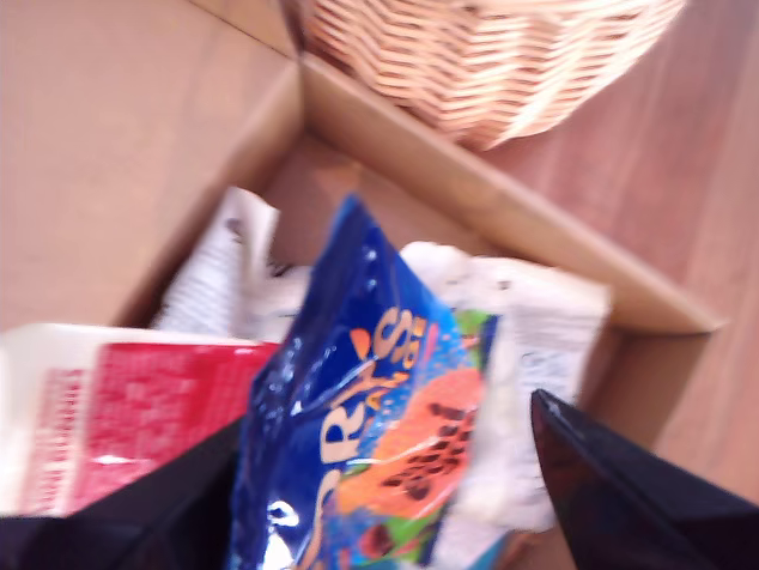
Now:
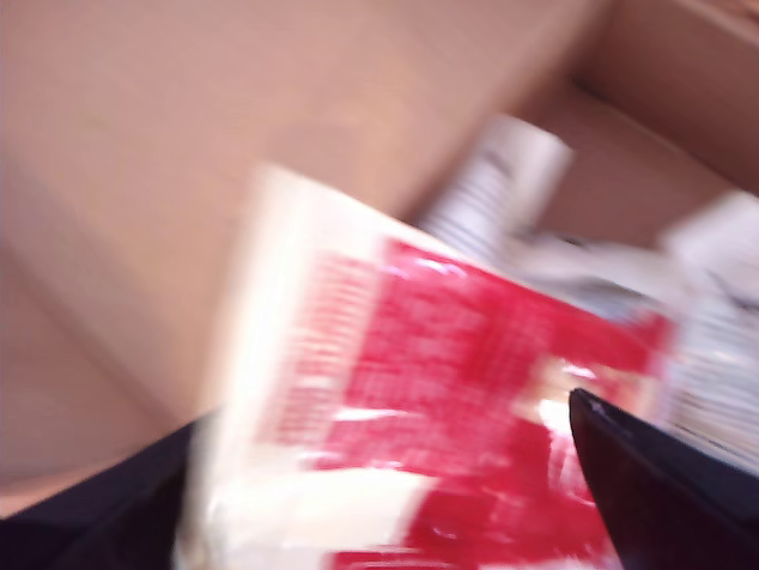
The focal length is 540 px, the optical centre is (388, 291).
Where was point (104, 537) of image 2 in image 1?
on the gripper
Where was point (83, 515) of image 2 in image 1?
on the gripper
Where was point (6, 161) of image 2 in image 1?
out of view
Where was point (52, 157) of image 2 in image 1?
out of view
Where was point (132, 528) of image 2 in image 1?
on the gripper
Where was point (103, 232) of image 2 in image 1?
out of view
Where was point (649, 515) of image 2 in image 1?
on the gripper
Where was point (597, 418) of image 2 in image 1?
on the gripper
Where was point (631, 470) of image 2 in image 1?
on the gripper
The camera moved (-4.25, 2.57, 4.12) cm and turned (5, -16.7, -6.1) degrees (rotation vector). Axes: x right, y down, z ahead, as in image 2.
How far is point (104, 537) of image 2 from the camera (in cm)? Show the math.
In image 1: it moves with the camera, so can't triangulate
Estimated depth ≈ 7.9 cm
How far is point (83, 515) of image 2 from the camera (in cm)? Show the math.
In image 1: it moves with the camera, so can't triangulate
Estimated depth ≈ 8.0 cm
